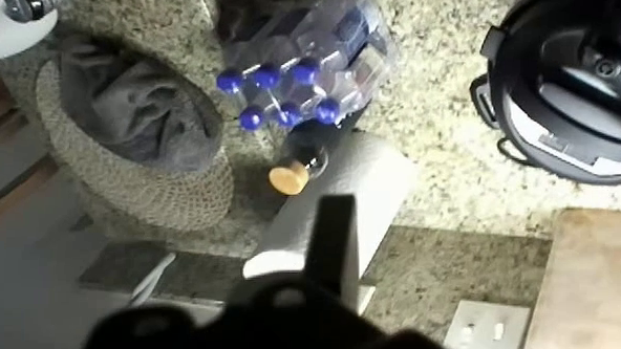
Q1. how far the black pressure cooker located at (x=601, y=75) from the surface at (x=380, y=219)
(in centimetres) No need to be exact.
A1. Looks like 58 cm.

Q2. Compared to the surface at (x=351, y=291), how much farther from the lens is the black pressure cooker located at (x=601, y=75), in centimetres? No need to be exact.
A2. 57 cm more distance.

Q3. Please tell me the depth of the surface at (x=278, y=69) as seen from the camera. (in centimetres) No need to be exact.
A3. Roughly 104 cm.

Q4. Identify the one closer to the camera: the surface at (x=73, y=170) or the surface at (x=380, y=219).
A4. The surface at (x=380, y=219), I think.

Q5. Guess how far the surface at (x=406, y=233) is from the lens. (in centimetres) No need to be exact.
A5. It's about 139 cm away.

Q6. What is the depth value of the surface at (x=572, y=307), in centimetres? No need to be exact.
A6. 105 cm or so.

